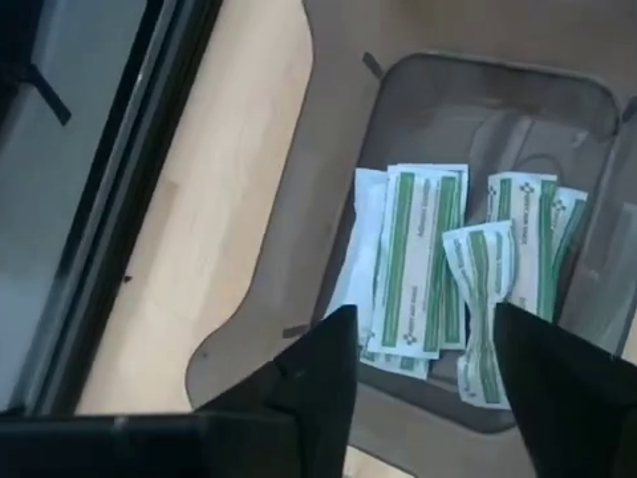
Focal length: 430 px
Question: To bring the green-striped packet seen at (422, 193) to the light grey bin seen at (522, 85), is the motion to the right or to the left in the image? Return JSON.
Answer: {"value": "right"}

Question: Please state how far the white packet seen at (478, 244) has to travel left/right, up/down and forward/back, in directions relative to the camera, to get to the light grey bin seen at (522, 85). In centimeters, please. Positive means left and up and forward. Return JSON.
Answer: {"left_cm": -2, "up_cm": 8, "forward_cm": 1}

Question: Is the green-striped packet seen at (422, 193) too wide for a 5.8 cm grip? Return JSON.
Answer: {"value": false}

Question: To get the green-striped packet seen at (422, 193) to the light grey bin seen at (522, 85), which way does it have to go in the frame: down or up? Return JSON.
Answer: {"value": "up"}

